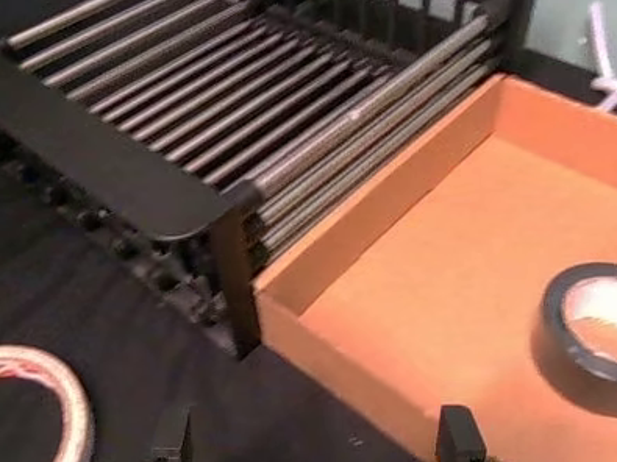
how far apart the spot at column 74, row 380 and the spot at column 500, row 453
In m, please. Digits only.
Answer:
0.173
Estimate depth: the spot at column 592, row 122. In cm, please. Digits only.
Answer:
32.7
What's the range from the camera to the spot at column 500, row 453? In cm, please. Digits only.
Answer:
23.2
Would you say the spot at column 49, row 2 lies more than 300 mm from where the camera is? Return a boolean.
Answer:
true
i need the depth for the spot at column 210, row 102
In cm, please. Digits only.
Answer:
39.9
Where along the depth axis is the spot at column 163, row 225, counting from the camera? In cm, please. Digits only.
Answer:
20.6
